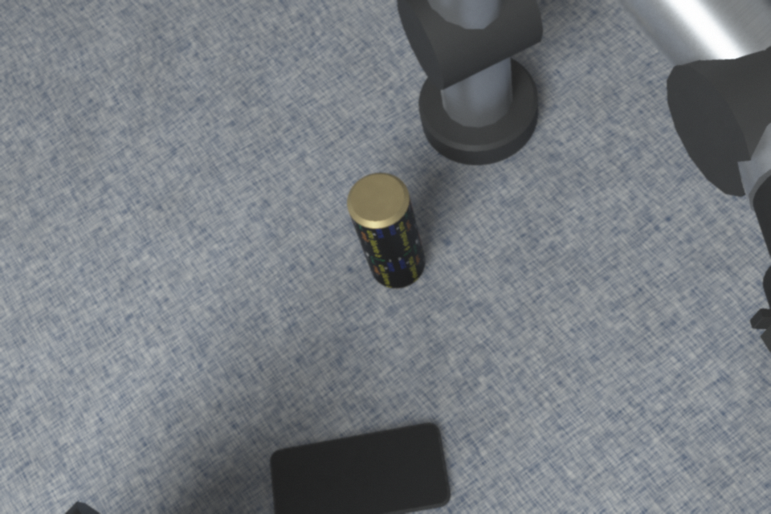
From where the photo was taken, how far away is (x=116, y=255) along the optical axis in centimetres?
102.3

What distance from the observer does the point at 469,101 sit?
949 mm

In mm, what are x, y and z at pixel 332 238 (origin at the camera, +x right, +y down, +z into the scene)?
(-51, -18, 997)

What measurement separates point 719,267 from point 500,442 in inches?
10.09

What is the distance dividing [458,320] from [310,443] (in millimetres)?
174

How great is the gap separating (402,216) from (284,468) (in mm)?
246

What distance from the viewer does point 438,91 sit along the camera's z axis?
3.314 ft

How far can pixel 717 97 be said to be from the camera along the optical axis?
59.1 cm

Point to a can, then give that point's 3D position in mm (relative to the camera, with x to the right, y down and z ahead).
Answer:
[387,229], at (2, -23, 851)

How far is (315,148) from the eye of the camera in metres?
1.044

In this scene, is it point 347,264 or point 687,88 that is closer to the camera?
point 687,88

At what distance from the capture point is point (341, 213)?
1.007 m

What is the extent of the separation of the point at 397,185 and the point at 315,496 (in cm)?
27.6

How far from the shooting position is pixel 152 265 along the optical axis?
3.322 ft

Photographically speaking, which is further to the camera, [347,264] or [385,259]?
[347,264]

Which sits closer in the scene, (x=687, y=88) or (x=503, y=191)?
(x=687, y=88)

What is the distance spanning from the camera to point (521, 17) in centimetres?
85.9

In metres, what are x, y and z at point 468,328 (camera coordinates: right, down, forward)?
(0.076, 0.066, 0.937)
